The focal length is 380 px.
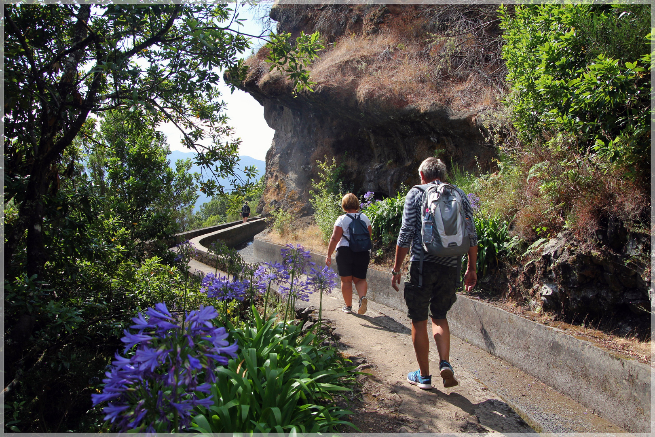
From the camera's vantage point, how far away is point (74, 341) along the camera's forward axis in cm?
352

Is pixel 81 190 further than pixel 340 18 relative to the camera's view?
No

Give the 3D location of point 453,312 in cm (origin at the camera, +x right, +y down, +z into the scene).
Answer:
(179, 133, 538)

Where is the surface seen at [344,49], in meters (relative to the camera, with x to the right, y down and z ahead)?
(0.63, -6.38, 14.34)

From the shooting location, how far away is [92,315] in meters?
3.75

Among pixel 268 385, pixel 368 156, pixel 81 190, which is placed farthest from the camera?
pixel 368 156

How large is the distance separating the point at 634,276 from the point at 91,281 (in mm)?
5468

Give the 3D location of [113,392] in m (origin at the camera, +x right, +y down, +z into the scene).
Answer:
(-0.78, 0.63, 1.38)

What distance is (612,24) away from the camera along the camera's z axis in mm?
4113

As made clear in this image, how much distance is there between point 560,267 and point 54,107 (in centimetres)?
536

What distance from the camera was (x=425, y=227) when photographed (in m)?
3.36

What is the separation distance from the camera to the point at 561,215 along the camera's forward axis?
4.68 m

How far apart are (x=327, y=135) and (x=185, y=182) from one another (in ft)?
21.8

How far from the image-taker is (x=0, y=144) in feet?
9.25

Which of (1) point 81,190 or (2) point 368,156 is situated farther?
(2) point 368,156

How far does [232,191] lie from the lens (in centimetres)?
443

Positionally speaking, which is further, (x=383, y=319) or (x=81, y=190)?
(x=383, y=319)

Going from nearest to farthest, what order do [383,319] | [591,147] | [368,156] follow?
1. [591,147]
2. [383,319]
3. [368,156]

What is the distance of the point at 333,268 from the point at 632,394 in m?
6.07

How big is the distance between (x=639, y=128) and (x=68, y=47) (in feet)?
18.1

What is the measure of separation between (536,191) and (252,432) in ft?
15.9

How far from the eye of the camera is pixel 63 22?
12.8 feet

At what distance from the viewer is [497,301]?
16.2ft
